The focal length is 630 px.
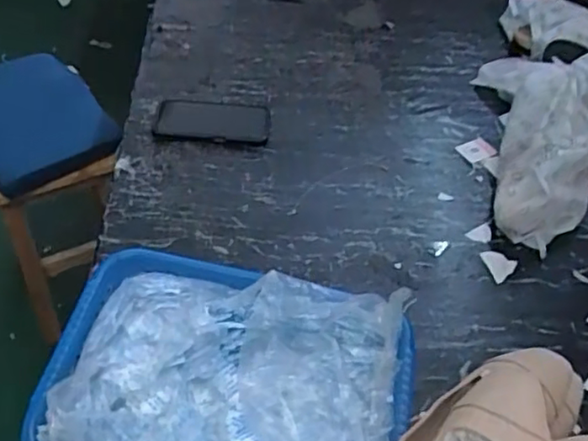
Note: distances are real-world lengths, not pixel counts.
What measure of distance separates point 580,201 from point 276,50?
566mm

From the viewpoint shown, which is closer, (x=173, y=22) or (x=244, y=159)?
(x=244, y=159)

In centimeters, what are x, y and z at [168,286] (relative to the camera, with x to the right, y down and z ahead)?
(-13.0, 6.8, 65.1)

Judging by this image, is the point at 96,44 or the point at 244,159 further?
the point at 96,44

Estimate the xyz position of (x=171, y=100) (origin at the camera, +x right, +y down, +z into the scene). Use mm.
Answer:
(-192, -188, 982)

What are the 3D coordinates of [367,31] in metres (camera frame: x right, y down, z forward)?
(0.137, -0.355, 1.199)

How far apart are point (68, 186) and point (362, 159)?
58.6cm

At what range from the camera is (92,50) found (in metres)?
2.481

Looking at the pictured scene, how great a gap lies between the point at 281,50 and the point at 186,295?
62.7 cm

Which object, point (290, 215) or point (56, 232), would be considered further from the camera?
point (56, 232)

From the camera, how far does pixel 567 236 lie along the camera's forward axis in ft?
2.827

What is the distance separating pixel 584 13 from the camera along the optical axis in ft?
3.722

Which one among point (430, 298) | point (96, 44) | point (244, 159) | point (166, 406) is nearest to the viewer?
point (166, 406)

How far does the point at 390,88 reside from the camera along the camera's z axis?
107.9 cm

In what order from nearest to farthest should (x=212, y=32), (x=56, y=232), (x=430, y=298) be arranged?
1. (x=430, y=298)
2. (x=212, y=32)
3. (x=56, y=232)

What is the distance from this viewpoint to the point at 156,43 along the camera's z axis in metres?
1.108

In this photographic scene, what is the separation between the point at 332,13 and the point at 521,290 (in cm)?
69.1

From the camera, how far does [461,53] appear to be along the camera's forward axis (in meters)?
1.158

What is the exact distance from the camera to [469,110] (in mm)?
1056

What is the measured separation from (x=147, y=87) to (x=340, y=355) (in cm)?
59.3

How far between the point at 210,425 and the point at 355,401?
0.140 m

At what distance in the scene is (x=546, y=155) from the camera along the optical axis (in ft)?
2.721

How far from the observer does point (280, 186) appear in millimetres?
886
